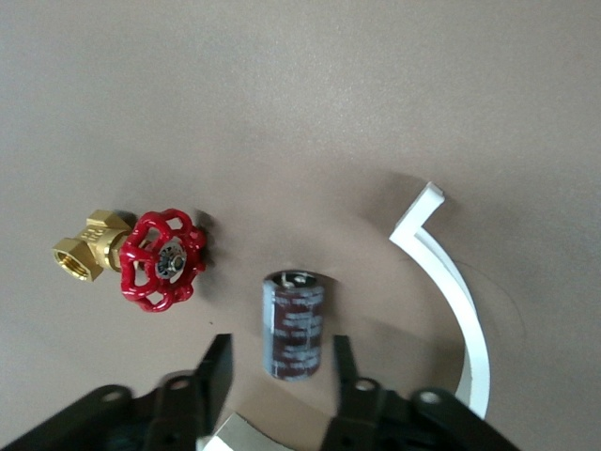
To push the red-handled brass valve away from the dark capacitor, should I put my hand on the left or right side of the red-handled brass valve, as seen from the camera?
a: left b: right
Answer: b
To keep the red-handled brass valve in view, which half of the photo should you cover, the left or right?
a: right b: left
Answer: a
